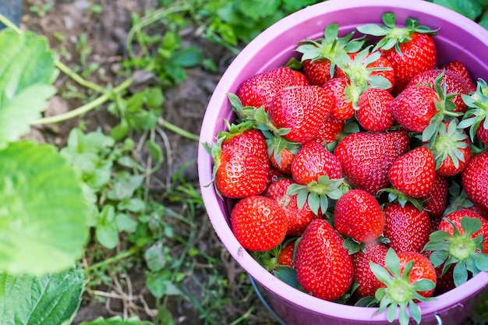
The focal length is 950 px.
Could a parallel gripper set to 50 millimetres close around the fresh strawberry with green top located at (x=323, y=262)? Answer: yes
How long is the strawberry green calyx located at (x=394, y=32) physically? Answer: 47 millimetres
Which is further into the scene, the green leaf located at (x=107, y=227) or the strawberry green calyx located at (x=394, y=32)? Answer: the green leaf
